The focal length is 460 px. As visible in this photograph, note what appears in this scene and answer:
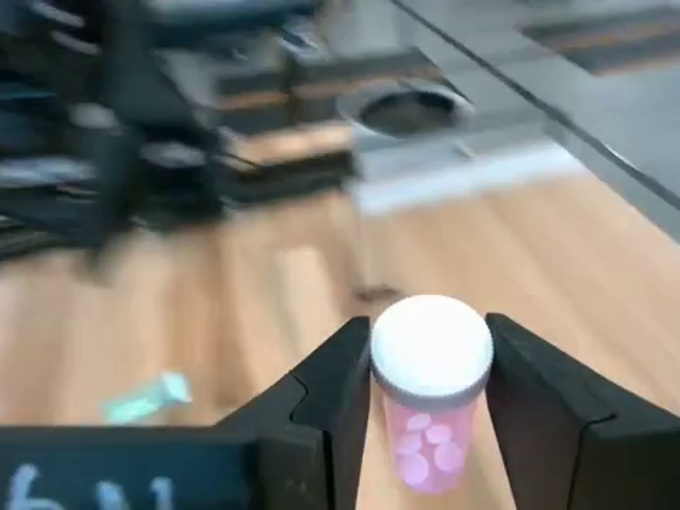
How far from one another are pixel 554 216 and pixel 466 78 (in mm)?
2708

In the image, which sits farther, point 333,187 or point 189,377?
point 333,187

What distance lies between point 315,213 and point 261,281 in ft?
0.43

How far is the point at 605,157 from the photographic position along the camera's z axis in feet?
6.76

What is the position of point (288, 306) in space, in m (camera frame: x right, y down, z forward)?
(-0.054, 0.055, 0.491)

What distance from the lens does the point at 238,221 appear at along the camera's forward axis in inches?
23.91

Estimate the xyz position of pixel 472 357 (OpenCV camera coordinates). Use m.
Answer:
(0.027, 0.021, 0.091)

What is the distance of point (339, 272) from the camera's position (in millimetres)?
521

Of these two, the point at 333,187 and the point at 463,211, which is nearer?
the point at 463,211

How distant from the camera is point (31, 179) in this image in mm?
289

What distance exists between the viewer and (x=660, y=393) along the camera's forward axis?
0.22 meters

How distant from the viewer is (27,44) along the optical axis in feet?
0.80

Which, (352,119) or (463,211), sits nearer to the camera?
(463,211)

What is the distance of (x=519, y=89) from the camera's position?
8.472ft

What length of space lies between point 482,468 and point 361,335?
0.16 m

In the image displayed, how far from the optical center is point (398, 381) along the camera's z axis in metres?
0.09

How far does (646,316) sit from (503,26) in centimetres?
370.8
